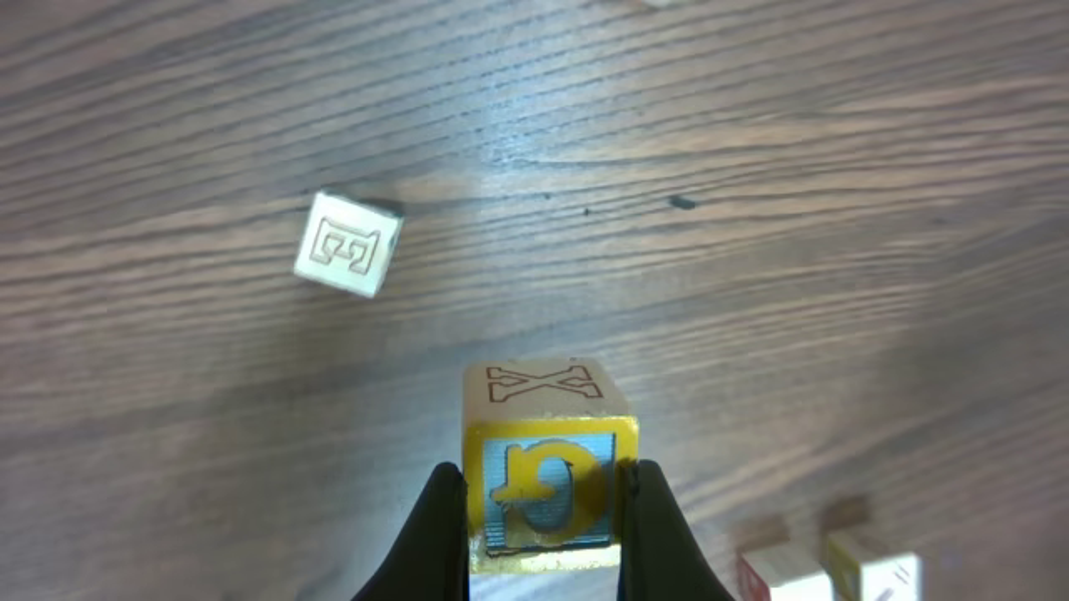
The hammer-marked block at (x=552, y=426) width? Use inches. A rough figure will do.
Approx. 1 in.
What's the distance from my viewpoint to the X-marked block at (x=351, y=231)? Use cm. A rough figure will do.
Approx. 19 cm.
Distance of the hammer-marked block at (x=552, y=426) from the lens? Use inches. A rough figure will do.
Approx. 4 in.
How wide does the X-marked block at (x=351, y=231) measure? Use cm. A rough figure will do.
Approx. 3 cm.
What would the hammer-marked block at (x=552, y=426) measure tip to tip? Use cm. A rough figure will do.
Approx. 4 cm.
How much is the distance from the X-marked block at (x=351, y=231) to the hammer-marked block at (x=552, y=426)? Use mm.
Approx. 131 mm.
